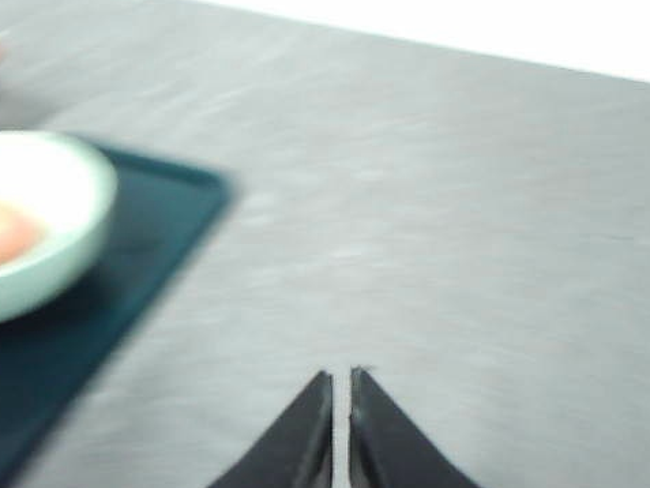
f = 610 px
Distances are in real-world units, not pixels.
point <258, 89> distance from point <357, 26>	0.192 meters
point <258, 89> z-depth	0.567 meters
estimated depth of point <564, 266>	0.404 meters
